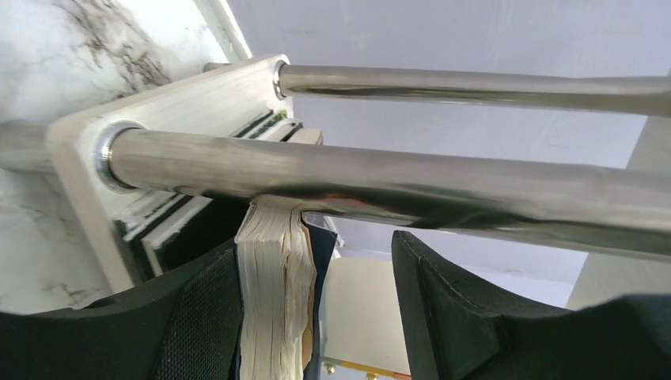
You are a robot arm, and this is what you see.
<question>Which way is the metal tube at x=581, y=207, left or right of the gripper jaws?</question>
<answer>right</answer>
